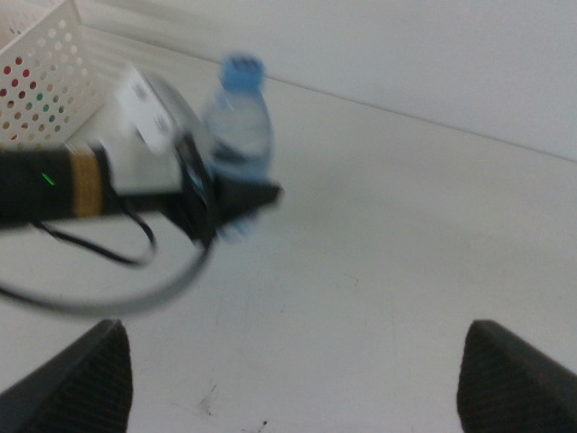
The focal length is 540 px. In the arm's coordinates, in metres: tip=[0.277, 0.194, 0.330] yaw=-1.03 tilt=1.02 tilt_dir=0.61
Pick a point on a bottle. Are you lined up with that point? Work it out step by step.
Bottle: at (239, 126)
Going straight down, the gripper lands: below the image
Error right in the image ≈ -0.045 m
Error up in the image ≈ 0.253 m
Image right, in the arm's axes = (cos(yaw), sin(yaw)) = (cos(-1.03), sin(-1.03)) = (0.515, -0.857)
Image up, in the arm's axes = (-sin(yaw), cos(yaw)) = (0.857, 0.515)
Move = error right * image right + error up * image up = -0.045 * (0.515, -0.857) + 0.253 * (0.857, 0.515) = (0.194, 0.169) m
New position = tip + move = (0.277, 0.194) + (0.194, 0.169) = (0.471, 0.363) m
Distance to move = sqrt(0.194^2 + 0.169^2) = 0.257 m
Lined up (within 0.02 m)? 0.257 >= 0.02, so no
